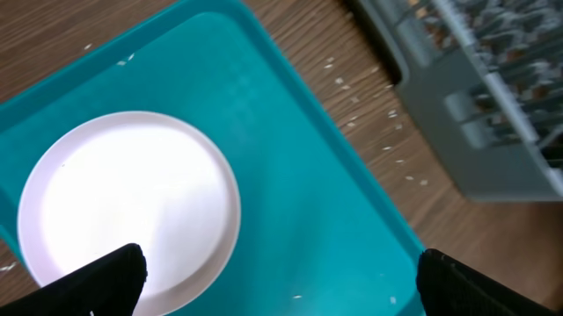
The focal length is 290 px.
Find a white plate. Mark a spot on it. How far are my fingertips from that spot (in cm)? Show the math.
Where the fingertips would meet: pixel (279, 259), depth ≈ 9.5 cm
White plate: pixel (132, 183), depth ≈ 27.2 cm
Forward = object depth − fingertip depth = 27.2 − 9.5 = 17.7 cm
Right of the fingertips ≈ -14.2 cm
Down from the fingertips ≈ -1.0 cm
Distance = √(forward² + right² + down²) = √(17.7² + (-14.2)² + (-1.0)²) = 22.7 cm
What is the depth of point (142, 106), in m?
0.28
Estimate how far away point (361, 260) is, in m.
0.31
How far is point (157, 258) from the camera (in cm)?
27.1
